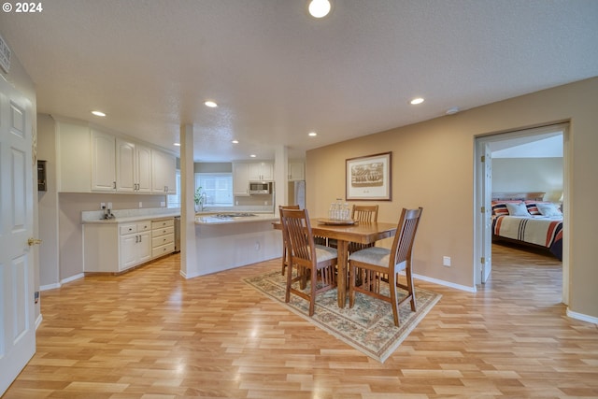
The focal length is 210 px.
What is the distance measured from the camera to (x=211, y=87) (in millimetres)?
2043

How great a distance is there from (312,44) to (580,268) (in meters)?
3.13

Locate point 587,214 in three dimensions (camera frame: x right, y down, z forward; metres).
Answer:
(2.68, 0.14, 1.97)

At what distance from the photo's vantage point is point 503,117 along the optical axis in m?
2.39

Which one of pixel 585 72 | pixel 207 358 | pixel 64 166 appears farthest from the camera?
pixel 64 166

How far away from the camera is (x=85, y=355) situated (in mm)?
1567

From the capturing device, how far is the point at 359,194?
3881mm

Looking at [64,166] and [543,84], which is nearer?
[543,84]

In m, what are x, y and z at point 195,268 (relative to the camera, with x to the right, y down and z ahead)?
(-1.54, 1.03, 3.17)

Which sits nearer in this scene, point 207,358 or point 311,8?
point 311,8

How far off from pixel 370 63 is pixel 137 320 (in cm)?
307

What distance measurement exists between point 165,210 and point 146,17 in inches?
176

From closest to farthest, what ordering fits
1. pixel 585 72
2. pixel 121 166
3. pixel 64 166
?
1. pixel 585 72
2. pixel 64 166
3. pixel 121 166

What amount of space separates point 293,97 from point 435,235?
2.60 meters

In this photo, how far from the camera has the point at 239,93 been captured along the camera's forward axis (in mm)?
2180

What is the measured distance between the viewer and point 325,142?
13.8 feet

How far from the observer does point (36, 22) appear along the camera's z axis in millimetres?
1285

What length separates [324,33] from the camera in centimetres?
137

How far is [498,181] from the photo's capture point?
627 centimetres

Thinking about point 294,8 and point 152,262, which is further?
point 152,262

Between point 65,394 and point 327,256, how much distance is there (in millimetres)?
2047

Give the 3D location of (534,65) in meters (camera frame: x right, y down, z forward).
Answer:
(1.94, -1.10, 1.74)

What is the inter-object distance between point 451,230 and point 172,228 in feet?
16.0
